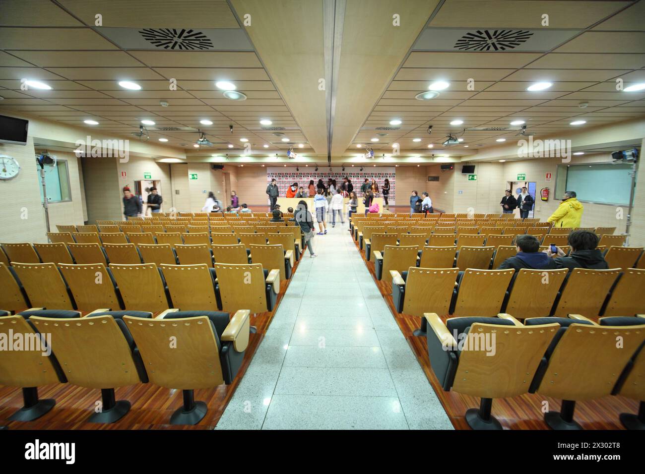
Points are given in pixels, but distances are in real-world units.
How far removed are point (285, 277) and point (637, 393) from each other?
3.87 meters

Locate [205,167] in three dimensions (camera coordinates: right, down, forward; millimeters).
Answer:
(-6886, -4108, 16344)

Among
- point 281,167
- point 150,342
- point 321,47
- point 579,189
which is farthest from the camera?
point 281,167

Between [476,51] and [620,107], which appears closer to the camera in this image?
[476,51]

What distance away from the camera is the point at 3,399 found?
7.44 feet

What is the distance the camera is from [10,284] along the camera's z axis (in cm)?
315

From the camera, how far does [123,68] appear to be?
163 inches

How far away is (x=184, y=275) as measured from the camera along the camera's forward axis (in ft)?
10.1

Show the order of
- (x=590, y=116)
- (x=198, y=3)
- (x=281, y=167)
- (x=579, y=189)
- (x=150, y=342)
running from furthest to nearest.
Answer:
(x=281, y=167) > (x=579, y=189) > (x=590, y=116) > (x=198, y=3) > (x=150, y=342)

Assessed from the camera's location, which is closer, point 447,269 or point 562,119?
point 447,269

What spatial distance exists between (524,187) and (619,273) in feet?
36.4

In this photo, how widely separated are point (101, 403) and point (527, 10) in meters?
5.17

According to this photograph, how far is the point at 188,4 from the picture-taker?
8.56ft

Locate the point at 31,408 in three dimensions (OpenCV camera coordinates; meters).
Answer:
(-2.25, 1.32, 2.14)

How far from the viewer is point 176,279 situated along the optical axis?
10.2 ft

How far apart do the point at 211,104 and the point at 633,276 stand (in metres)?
7.44

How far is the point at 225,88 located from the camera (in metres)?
5.09

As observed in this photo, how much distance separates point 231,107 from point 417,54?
439 centimetres

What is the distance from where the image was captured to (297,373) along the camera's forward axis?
264cm

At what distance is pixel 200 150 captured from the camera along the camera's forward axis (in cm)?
1548

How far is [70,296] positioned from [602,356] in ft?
16.3

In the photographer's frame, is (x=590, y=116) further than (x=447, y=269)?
Yes
